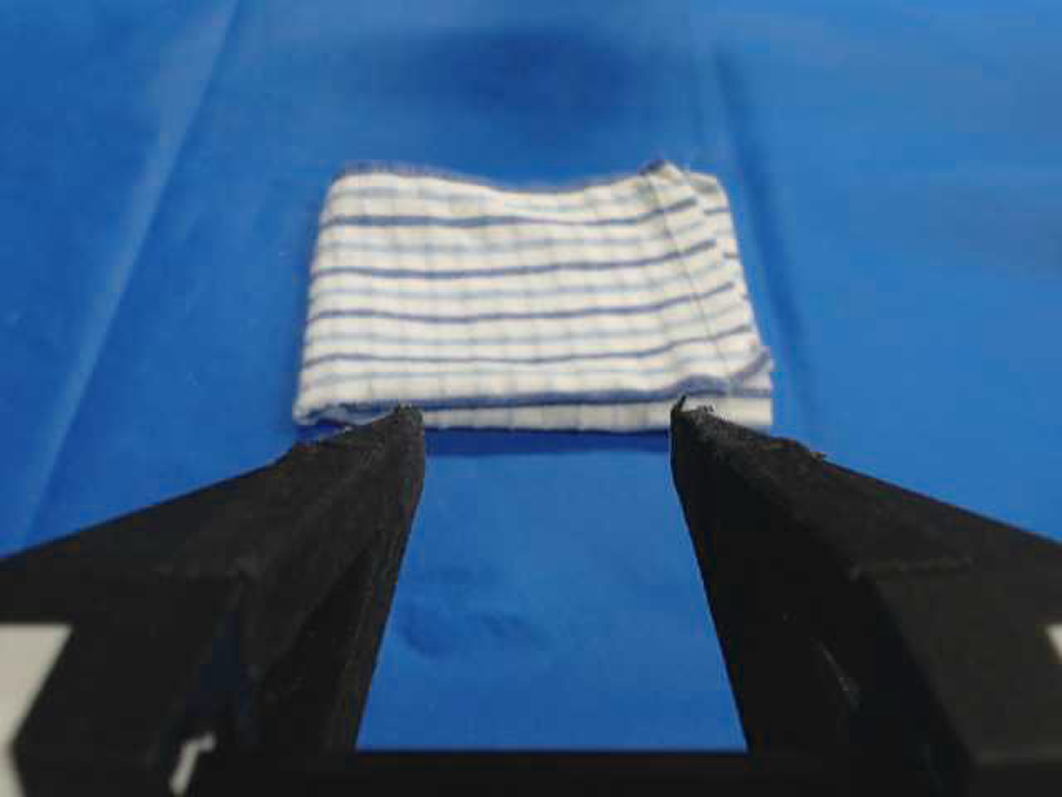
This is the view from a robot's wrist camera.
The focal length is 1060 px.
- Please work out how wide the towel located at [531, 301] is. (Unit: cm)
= 18.3
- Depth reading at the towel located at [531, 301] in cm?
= 44.5
